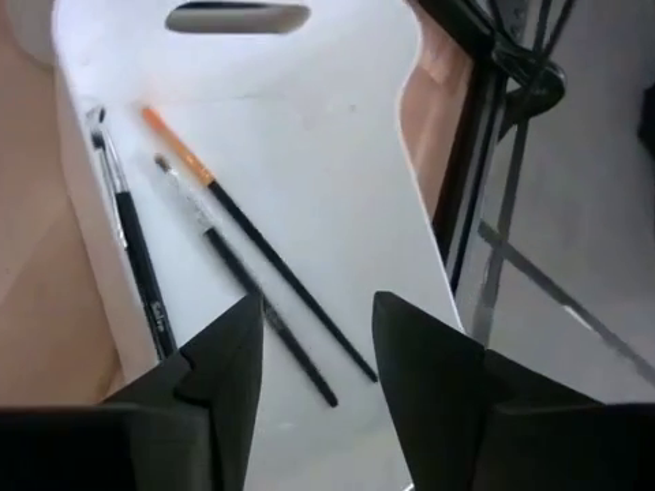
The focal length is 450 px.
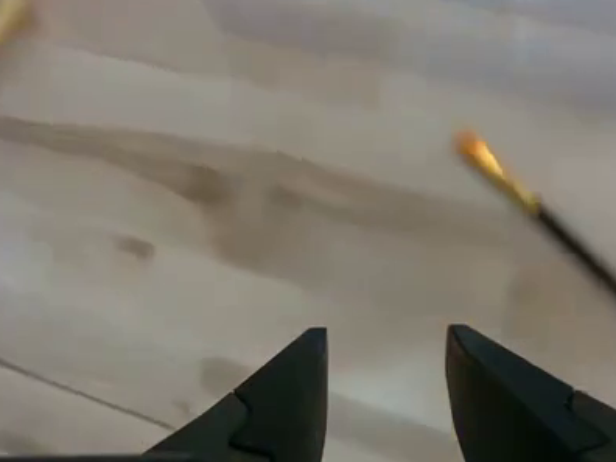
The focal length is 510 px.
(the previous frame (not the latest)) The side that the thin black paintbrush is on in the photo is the left.
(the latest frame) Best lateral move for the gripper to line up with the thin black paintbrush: right.
